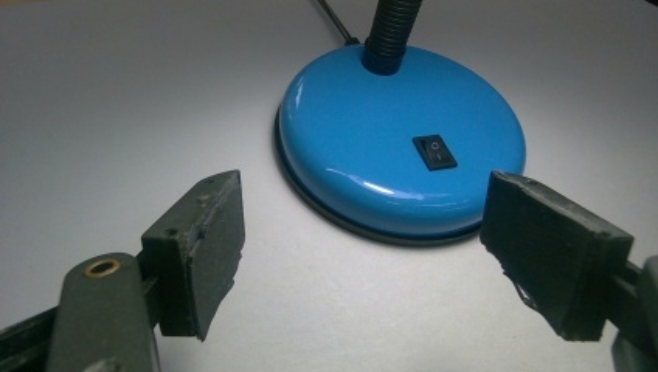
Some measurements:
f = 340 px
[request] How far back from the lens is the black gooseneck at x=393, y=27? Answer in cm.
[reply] Approx. 18.1 centimeters
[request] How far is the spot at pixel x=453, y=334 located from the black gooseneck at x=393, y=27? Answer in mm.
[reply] Approx. 154 millimeters
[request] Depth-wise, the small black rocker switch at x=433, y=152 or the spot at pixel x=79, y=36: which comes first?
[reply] The small black rocker switch at x=433, y=152
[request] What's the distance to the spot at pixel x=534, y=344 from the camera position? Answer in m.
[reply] Approx. 0.139 meters
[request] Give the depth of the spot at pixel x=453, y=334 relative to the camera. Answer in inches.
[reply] Approx. 5.5 inches
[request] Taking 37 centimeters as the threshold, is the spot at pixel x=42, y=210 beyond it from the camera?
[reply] Nope
